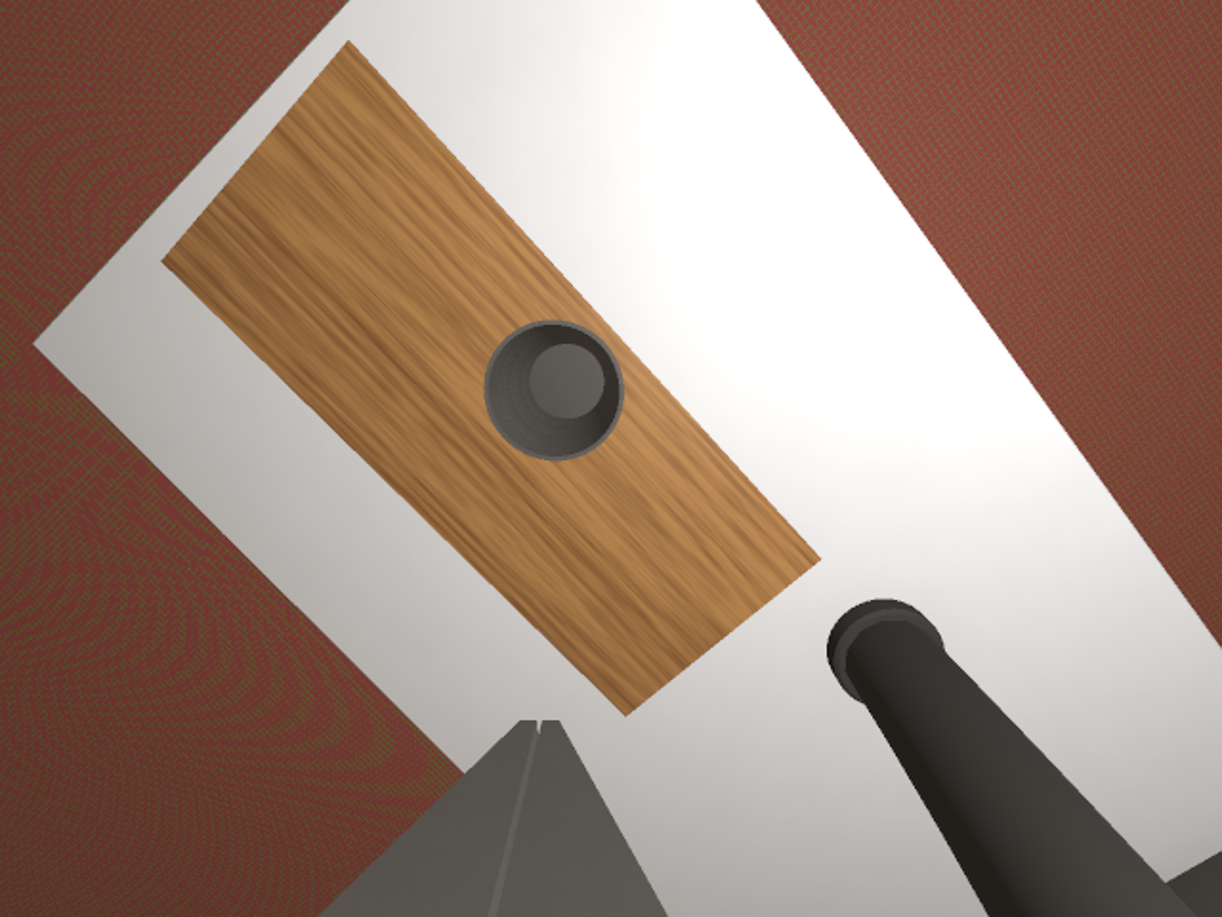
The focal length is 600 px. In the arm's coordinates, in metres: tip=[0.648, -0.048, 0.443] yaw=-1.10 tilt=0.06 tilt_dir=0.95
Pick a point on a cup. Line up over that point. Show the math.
Cup: at (554, 390)
Spot straight below the gripper: (607, 440)
Error right in the picture ≈ -0.040 m
Error up in the picture ≈ 0.041 m
Picture right, in the arm's axes = (cos(yaw), sin(yaw)) = (cos(-1.10), sin(-1.10)) = (0.454, -0.891)
Picture up, in the arm's axes = (-sin(yaw), cos(yaw)) = (0.891, 0.454)
Move = error right · picture right + error up · picture up = -0.040 · (0.454, -0.891) + 0.041 · (0.891, 0.454) = (0.018, 0.054) m
Goal = tip + move = (0.648, -0.048) + (0.018, 0.054) = (0.666, 0.006) m
Distance to move = √(0.018² + 0.054²) = 0.057 m
Already lined up (within 0.02 m)? 0.057 ≥ 0.02, so no
